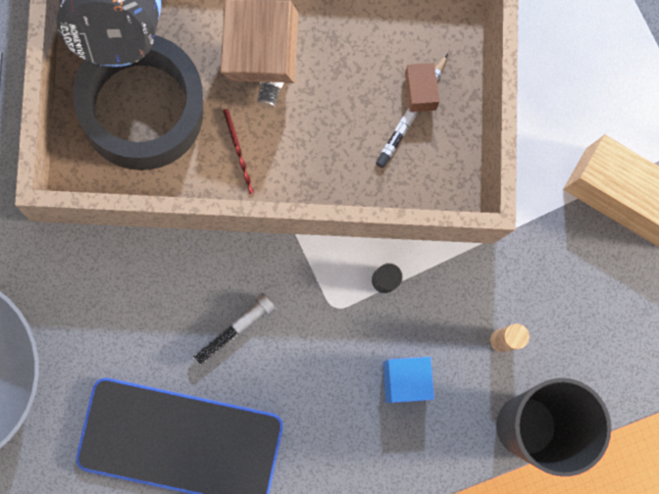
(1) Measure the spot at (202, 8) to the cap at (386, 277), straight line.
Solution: I'd say 274 millimetres.
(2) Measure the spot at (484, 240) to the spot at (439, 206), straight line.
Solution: I'd say 47 millimetres.
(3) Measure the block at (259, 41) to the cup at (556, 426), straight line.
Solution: I'd say 389 millimetres.
